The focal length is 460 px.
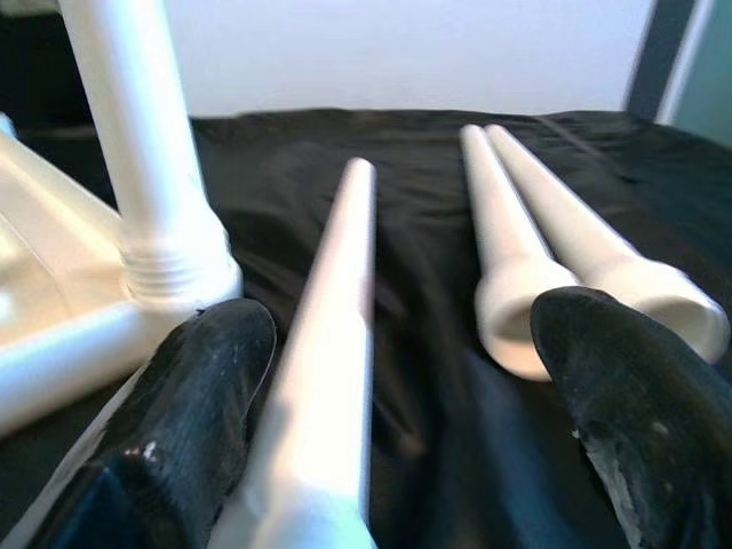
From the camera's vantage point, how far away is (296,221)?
32.6 cm

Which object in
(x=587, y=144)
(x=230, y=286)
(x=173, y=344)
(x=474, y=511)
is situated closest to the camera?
(x=173, y=344)

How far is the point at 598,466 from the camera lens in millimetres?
77

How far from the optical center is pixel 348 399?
0.146 metres

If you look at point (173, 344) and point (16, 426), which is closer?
point (173, 344)

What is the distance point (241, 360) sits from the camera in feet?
0.255

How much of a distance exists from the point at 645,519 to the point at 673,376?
0.067 ft

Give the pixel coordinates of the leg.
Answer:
(333,344)

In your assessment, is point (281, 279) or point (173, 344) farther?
point (281, 279)

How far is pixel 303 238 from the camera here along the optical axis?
301 mm

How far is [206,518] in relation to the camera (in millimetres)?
65

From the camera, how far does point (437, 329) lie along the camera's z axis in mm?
223

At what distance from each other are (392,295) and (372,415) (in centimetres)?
7.9

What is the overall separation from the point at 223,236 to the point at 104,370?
3.11 inches

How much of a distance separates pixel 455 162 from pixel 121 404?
417mm

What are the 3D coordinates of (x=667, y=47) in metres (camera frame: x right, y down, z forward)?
(0.449, -0.335, 0.691)

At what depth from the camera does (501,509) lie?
15.4cm

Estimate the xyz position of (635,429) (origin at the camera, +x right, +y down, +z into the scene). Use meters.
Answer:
(0.038, 0.023, 0.065)
